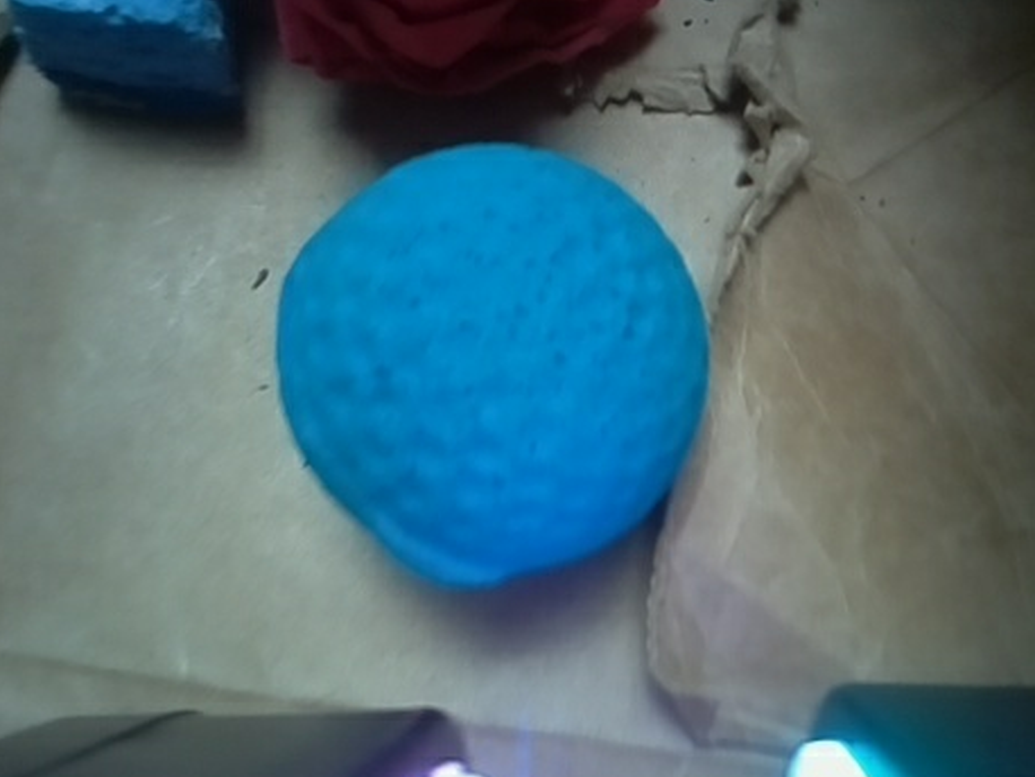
Does the blue ball at (493, 333) measure wider than 2 cm across? Answer in JSON. -> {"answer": true}
